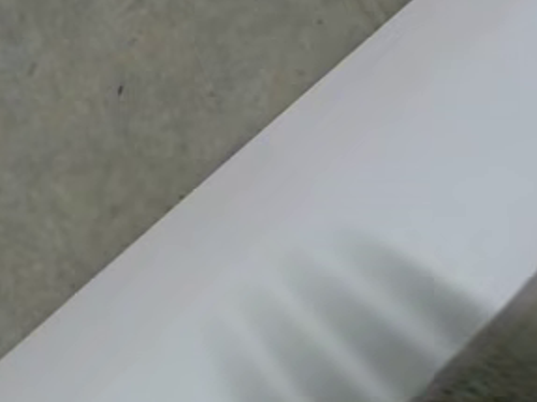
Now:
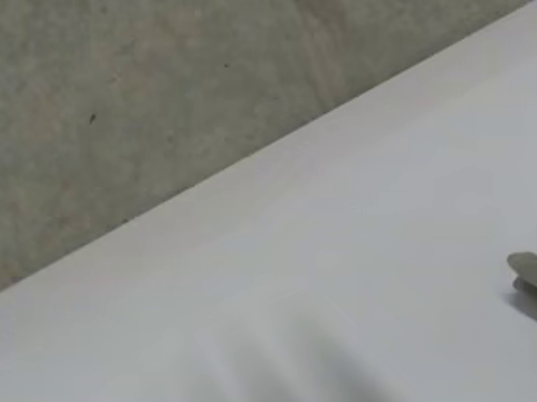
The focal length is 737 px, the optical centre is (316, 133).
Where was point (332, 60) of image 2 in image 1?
out of view
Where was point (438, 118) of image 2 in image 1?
out of view
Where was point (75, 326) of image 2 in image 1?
[171, 337]
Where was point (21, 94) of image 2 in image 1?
[33, 77]
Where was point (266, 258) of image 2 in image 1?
[392, 215]
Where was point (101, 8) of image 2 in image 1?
out of view
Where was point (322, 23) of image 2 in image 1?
out of view
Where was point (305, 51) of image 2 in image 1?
out of view
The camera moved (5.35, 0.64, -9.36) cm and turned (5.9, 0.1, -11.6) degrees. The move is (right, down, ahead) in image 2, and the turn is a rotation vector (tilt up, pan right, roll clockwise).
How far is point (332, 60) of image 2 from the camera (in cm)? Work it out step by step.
Match in image 1: out of view, so can't triangulate
Depth: about 73.2 cm
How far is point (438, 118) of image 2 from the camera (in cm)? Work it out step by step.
Match in image 1: out of view, so can't triangulate
Depth: about 55.1 cm
